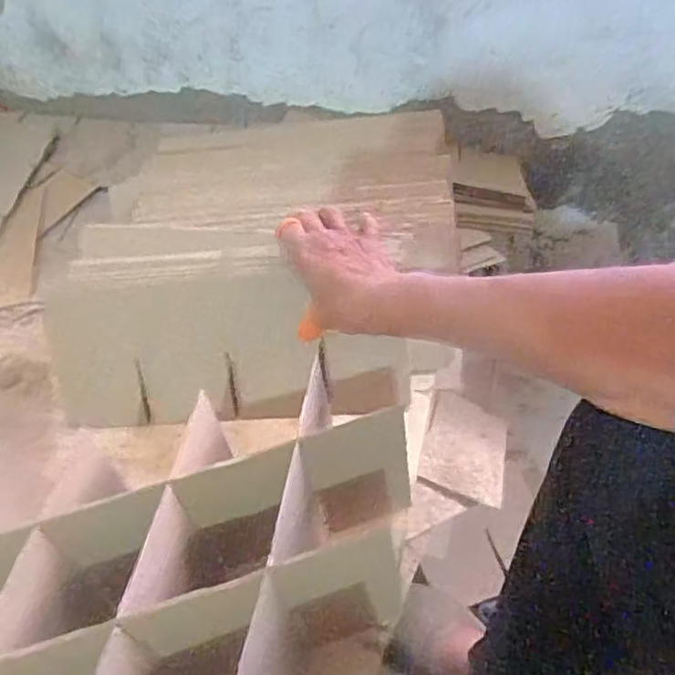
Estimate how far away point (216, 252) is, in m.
0.598
